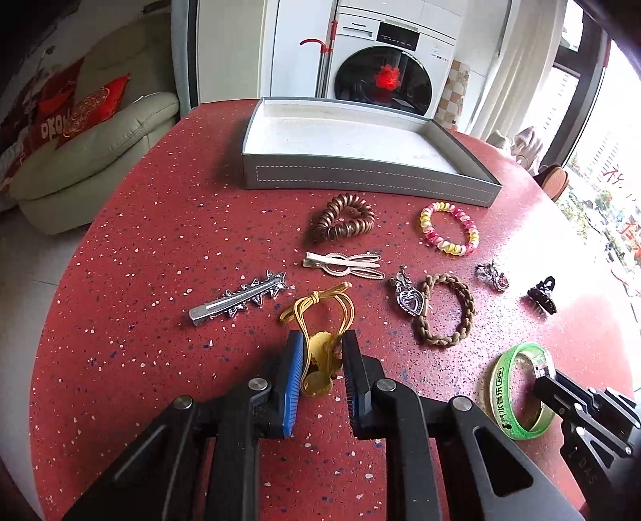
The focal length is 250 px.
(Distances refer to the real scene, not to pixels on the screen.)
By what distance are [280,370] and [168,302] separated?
0.101m

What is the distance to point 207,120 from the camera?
31.9 cm

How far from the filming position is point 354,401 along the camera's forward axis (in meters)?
0.071

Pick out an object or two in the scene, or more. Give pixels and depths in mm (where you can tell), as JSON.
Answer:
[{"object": "grey tray", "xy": [361, 176], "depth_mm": 202}, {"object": "red table", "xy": [160, 241], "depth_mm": 165}, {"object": "yellow hair tie", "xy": [321, 321]}, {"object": "star hair clip", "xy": [240, 301], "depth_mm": 137}]

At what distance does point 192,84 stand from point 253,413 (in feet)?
3.680

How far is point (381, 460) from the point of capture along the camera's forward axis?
0.099 m

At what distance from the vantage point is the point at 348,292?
0.516 ft

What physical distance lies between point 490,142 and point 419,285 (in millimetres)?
989

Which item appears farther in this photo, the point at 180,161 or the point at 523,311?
the point at 180,161

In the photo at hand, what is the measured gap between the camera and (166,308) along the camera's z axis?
5.28 inches

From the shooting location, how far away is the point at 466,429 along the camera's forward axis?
51 millimetres

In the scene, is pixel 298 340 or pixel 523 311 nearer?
pixel 298 340

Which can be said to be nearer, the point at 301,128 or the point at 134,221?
the point at 134,221

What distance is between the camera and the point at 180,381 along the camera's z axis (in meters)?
0.110

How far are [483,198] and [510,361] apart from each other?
19.7cm

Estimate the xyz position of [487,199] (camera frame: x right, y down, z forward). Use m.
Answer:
(0.199, -0.090, 0.241)

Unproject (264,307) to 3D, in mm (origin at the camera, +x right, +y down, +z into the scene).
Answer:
(-35, 20, 144)

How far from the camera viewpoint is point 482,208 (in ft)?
0.823
